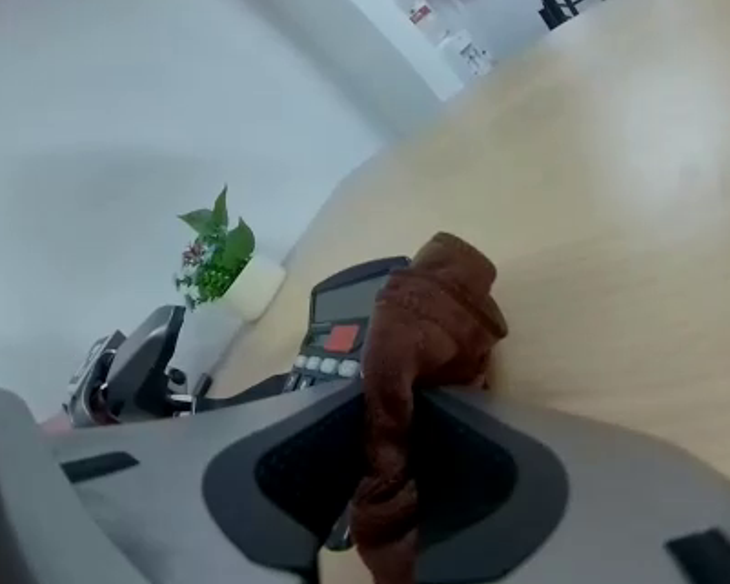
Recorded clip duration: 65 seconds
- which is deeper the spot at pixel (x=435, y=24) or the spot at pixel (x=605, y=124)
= spot at pixel (x=435, y=24)
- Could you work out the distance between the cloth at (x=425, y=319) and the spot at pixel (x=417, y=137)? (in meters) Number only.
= 0.496
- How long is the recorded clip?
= 65 seconds
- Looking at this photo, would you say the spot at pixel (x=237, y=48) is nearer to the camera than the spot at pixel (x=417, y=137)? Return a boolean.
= false
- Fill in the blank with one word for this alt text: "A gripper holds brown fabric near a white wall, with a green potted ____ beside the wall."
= Plant
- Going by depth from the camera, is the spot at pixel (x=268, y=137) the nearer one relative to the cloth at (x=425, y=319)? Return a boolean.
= false
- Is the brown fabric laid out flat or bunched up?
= The brown fabric is bunched up.
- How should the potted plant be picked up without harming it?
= Grip it by the pot rather than by the leaves.
